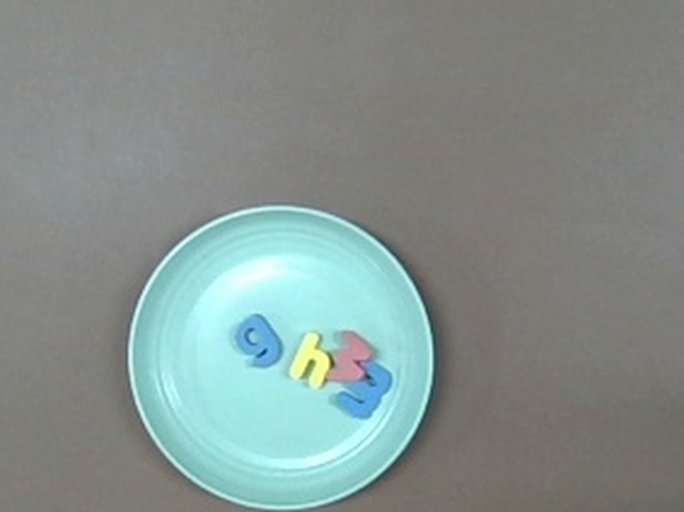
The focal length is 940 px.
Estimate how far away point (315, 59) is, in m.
0.619
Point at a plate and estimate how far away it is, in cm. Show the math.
Location: (274, 440)
Edge pixels: (129, 357), (431, 357)
Apparent size = 431 − 129 = 302 px
Physical size ≈ 19.9 cm
Distance from the camera = focal length × physical size ÷ apparent size = 940 × 19.9 ÷ 302 = 61.9 cm
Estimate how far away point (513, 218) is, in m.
0.622
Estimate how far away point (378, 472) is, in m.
0.612
